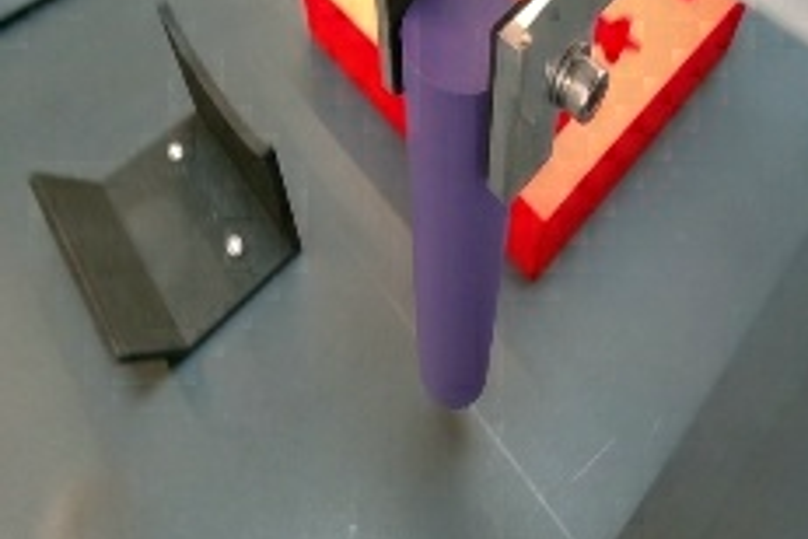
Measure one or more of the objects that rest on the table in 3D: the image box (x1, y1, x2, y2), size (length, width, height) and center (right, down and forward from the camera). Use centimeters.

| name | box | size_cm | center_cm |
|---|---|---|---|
| black plastic bracket | [31, 4, 301, 364] | [11.8, 10.5, 6.1] | [-14.1, -3.7, 32.4] |

